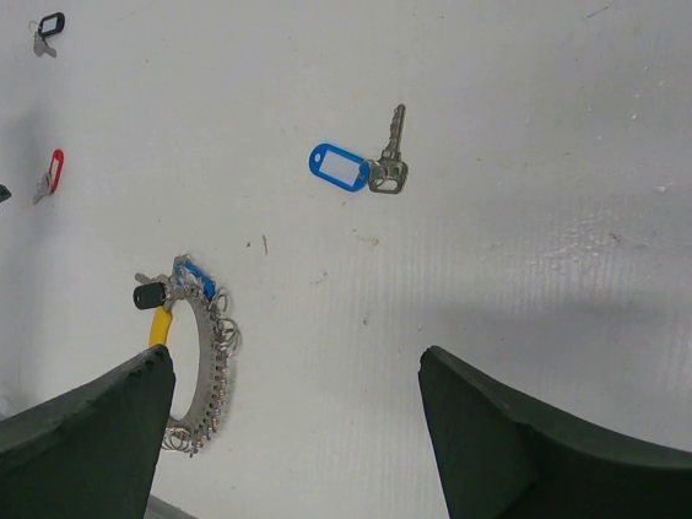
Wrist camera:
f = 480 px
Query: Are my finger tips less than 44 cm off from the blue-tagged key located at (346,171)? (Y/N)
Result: Y
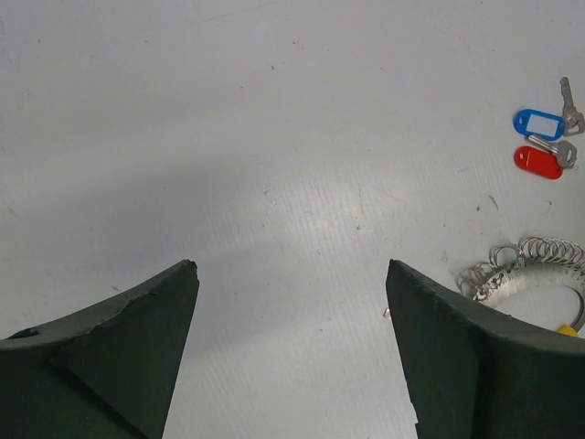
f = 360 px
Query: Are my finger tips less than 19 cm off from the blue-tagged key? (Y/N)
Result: N
